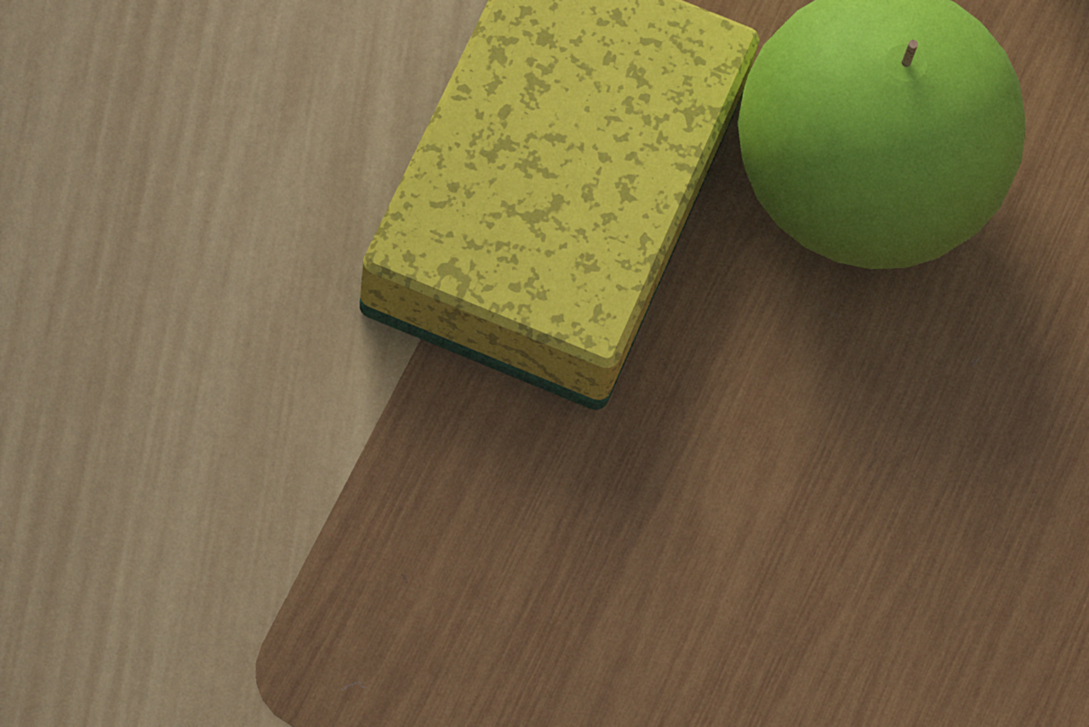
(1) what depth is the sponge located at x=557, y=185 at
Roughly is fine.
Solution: Around 896 millimetres
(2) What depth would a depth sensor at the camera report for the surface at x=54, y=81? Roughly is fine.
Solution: Around 931 millimetres
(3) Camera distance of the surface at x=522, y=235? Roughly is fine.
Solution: Around 889 millimetres
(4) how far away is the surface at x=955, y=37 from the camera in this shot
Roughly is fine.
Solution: Around 882 millimetres
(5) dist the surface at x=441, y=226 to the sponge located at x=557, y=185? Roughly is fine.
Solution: Around 34 millimetres
